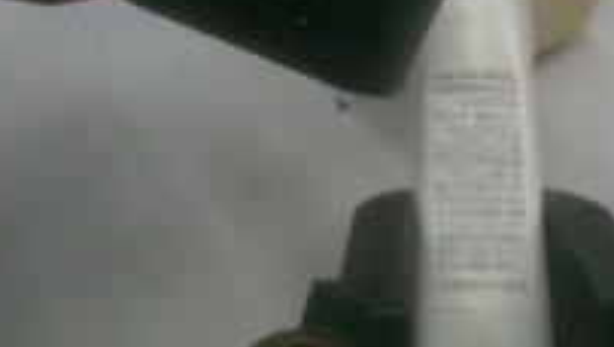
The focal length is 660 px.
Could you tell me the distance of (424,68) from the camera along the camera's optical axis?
0.092 meters

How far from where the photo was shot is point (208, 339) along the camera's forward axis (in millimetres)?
176

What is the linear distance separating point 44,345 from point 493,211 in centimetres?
14.3

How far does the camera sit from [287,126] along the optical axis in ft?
0.776

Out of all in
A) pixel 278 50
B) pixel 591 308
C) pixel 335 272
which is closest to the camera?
pixel 591 308

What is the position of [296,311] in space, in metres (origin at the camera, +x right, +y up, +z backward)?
(-0.002, -0.037, -0.179)

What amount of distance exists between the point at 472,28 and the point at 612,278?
0.136 ft

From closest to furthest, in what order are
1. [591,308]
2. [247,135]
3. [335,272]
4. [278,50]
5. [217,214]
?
[591,308] < [278,50] < [335,272] < [217,214] < [247,135]

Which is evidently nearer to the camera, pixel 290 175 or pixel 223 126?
pixel 290 175

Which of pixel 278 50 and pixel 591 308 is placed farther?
pixel 278 50

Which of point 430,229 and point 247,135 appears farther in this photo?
point 247,135

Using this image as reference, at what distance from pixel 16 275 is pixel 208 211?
5.5cm

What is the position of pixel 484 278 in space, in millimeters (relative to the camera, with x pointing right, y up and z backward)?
(21, -12, -74)

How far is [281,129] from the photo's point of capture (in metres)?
0.236

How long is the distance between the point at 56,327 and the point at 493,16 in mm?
146

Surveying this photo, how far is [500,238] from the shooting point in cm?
7.6

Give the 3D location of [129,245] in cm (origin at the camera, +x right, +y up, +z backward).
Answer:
(-5.1, -2.1, -20.5)

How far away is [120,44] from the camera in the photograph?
0.286 meters

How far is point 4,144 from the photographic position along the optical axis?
0.808 feet

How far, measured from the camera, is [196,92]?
0.843ft

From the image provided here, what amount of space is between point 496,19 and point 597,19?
0.206 m

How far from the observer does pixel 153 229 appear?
20.8cm

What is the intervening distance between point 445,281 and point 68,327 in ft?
0.452
